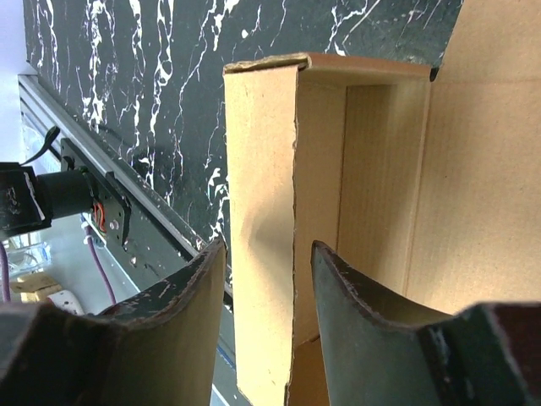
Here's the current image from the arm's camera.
how far ahead along the gripper direction is the box @ (x=397, y=168)
Use centimetres. Round it. 6 cm forward.
Give the horizontal offset in the image from the fingertips to the box @ (x=397, y=168). Use centimetres. Round it. About 7 cm to the right.
